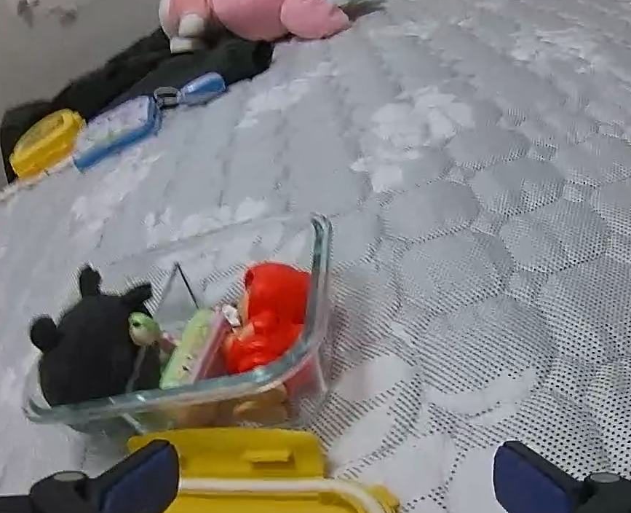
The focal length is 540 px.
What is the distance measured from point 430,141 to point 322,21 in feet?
1.965

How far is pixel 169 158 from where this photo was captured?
69.1 cm

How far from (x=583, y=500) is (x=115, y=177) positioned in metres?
0.731

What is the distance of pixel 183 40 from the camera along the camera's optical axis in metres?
1.106

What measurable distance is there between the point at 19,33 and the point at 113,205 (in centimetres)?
107.0

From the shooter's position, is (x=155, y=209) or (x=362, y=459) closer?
(x=362, y=459)

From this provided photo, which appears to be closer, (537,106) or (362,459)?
(362,459)

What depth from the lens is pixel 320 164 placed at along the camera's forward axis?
51.8 cm

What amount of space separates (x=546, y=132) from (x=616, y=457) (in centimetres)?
31.2

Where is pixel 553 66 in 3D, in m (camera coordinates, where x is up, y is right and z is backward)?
(0.219, 0.262, -0.543)

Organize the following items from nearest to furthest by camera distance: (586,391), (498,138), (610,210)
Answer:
1. (586,391)
2. (610,210)
3. (498,138)

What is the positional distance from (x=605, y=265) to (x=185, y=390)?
0.240 m

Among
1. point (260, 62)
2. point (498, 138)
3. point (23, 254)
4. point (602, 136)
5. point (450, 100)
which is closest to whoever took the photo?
point (602, 136)

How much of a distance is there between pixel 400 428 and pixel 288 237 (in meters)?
0.212

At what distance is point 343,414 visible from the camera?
10.52 inches

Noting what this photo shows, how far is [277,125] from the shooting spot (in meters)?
0.652

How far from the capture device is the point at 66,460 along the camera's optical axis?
30.5 cm

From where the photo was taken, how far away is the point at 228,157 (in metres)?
0.620

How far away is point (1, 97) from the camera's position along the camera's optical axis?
4.567ft

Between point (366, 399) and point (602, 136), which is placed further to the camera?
point (602, 136)

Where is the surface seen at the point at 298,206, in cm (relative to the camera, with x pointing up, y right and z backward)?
(4.3, -1.5, -46.4)

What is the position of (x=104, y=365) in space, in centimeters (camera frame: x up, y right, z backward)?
(-6.1, -12.3, -29.4)

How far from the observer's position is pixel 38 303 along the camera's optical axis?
499 millimetres
